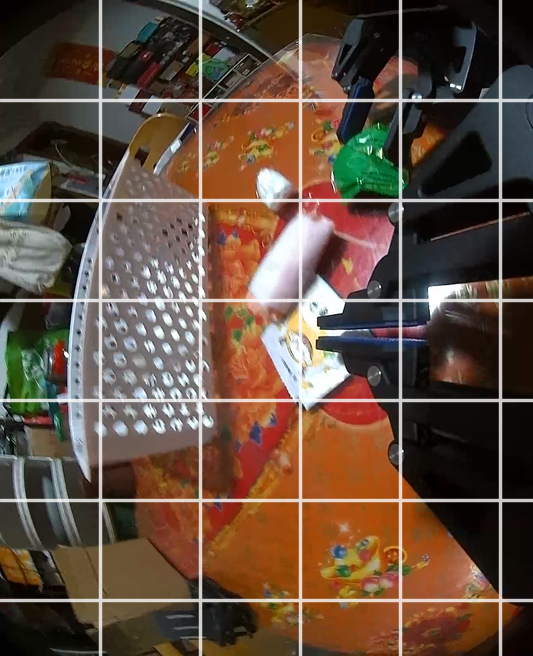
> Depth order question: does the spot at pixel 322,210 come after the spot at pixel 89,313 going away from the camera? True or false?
true
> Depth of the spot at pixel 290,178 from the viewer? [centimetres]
about 19.1 centimeters
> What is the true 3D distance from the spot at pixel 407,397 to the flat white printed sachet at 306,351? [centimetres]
about 9.3 centimeters
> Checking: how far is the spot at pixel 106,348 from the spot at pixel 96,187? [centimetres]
about 274.2 centimeters
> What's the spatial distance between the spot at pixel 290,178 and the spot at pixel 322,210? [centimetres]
about 5.7 centimeters
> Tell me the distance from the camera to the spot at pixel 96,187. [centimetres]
about 182.7 centimeters
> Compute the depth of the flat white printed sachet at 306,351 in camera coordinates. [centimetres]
about 15.3 centimeters
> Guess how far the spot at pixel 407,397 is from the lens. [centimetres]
about 6.2 centimeters
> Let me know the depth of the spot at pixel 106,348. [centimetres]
about 14.0 centimeters
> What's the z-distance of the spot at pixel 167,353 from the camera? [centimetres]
about 17.7 centimeters
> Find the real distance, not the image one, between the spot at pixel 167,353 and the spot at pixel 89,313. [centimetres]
about 6.5 centimeters
